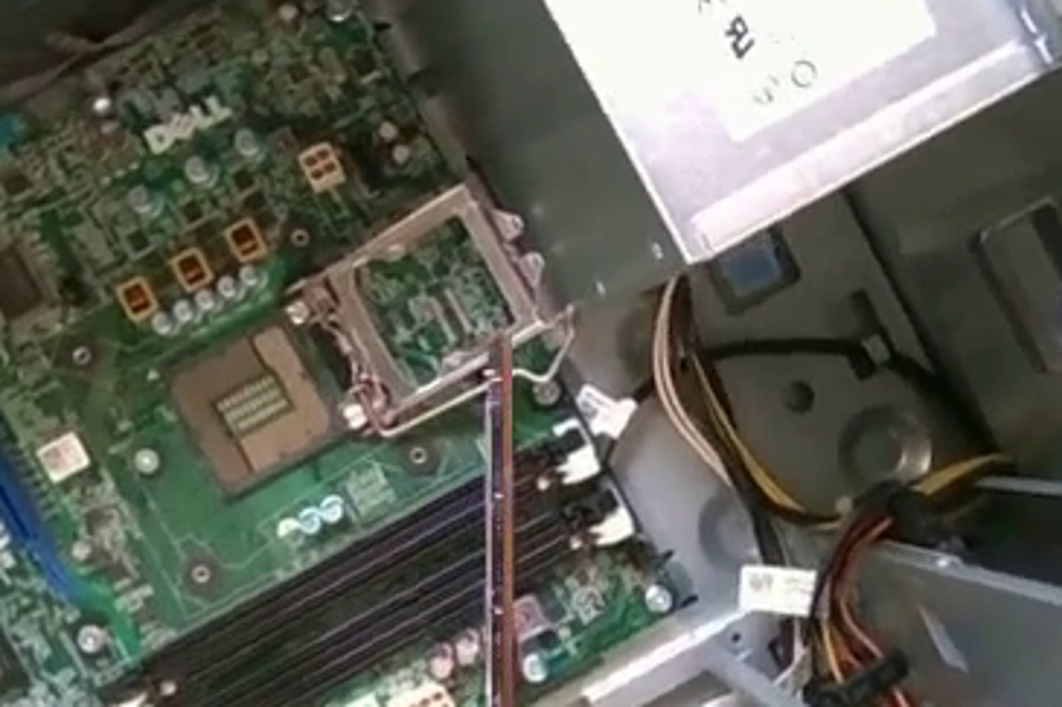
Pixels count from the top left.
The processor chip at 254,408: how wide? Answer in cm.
4.0 centimeters.
